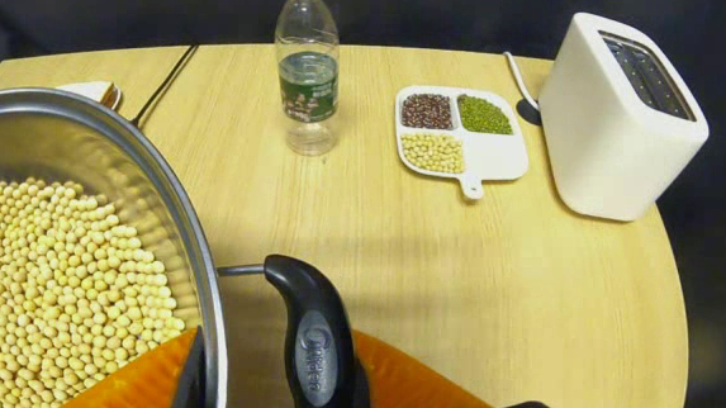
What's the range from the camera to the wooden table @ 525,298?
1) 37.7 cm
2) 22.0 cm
1
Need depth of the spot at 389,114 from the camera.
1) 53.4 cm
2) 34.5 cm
1
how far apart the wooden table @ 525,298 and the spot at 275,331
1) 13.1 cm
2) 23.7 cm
2
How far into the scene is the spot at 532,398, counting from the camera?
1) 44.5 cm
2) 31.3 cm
2
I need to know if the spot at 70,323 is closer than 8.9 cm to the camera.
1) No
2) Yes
1
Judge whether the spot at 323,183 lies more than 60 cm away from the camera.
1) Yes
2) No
2
